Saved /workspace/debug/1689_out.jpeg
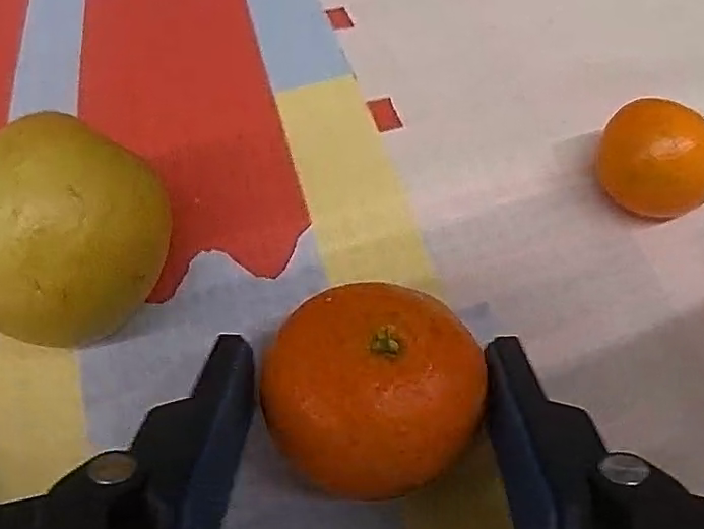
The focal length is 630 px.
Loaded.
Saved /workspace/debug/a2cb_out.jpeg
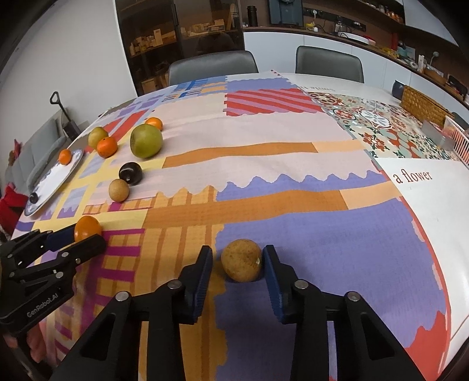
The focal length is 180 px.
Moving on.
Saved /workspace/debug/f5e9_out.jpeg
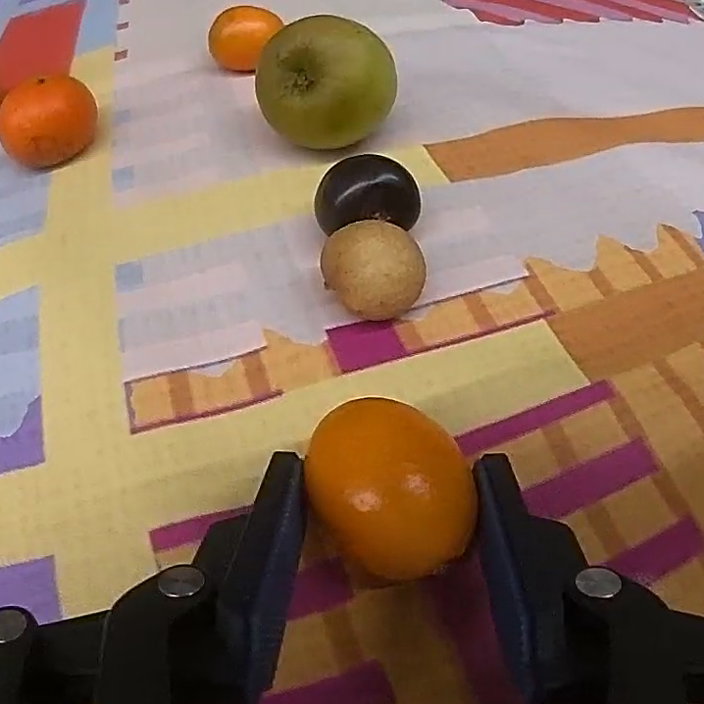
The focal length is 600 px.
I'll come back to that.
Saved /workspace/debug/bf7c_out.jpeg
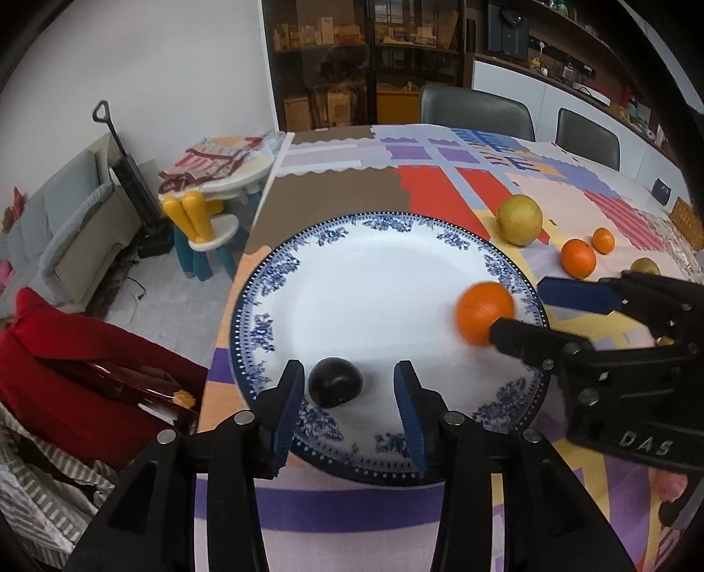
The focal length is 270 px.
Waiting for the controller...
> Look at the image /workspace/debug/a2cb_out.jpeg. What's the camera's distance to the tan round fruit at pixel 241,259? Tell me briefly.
4.1 in or so.
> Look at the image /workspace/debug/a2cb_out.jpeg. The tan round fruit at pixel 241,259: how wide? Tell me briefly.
It's about 1.0 in across.
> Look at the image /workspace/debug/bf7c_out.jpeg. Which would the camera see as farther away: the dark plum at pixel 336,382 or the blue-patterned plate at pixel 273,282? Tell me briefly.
The farther one is the blue-patterned plate.
